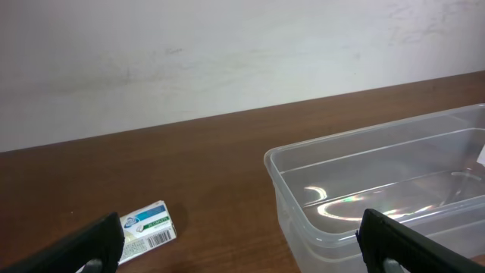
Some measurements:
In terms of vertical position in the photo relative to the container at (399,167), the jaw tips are further down.
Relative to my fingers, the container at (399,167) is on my right.
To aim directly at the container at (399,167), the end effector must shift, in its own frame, down.
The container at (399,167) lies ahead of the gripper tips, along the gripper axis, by 0.212 meters.
